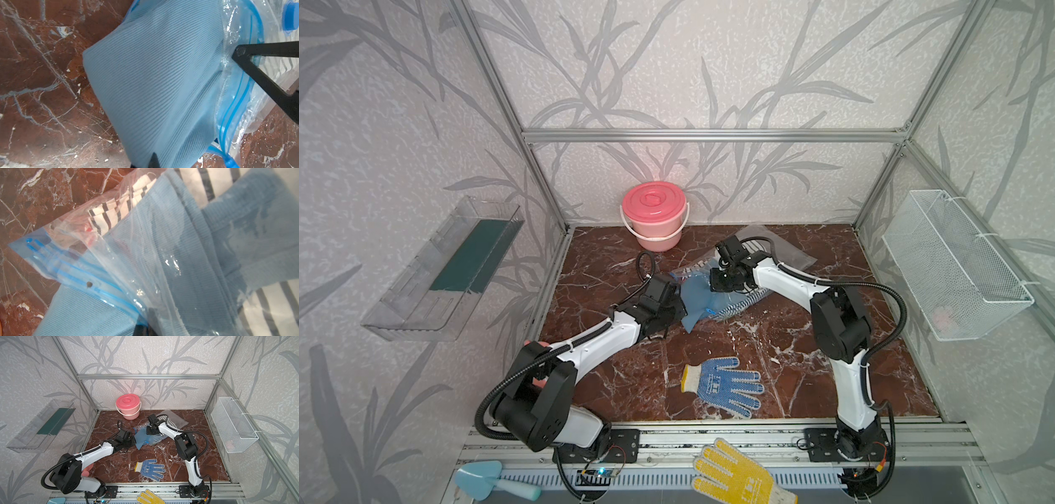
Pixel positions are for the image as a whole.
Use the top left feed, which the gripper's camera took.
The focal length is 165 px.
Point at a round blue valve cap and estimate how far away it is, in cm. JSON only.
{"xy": [291, 15], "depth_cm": 24.4}
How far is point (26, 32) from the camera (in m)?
0.14
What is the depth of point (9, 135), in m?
0.13
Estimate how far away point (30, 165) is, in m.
0.14
